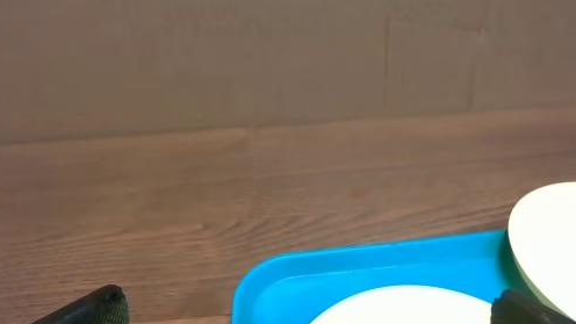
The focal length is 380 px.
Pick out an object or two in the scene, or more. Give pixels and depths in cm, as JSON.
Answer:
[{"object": "tray", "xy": [285, 282], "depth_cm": 31.9}]

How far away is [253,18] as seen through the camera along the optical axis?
55.2cm

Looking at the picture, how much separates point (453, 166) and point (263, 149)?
10.20 inches

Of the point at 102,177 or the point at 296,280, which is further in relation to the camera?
the point at 102,177

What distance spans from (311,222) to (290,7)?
323 mm

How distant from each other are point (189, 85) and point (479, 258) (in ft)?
1.54

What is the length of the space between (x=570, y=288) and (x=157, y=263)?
0.35m

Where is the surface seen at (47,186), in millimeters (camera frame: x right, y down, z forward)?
(-311, 32, 504)

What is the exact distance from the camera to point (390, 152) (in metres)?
0.51

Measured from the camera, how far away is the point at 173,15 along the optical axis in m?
0.55

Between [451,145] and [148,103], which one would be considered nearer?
[451,145]

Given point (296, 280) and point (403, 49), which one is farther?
point (403, 49)

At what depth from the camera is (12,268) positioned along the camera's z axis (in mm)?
369

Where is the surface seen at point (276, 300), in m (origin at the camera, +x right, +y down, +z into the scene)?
(-0.009, 0.112, 0.304)

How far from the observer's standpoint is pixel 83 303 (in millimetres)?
81

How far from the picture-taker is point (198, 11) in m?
0.55

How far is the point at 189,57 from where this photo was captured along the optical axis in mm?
577

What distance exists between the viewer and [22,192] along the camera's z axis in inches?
19.43
